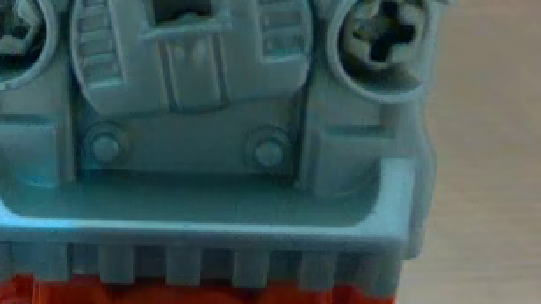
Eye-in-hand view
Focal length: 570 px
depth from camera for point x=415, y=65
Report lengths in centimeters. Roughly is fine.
About 7cm.
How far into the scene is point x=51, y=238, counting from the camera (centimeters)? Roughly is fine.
About 6cm.
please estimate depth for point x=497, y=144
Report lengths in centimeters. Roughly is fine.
About 26cm.
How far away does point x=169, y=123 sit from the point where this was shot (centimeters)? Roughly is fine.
About 7cm.
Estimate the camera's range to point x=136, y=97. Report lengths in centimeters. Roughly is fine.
About 6cm.
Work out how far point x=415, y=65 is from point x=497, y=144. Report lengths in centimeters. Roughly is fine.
About 21cm.
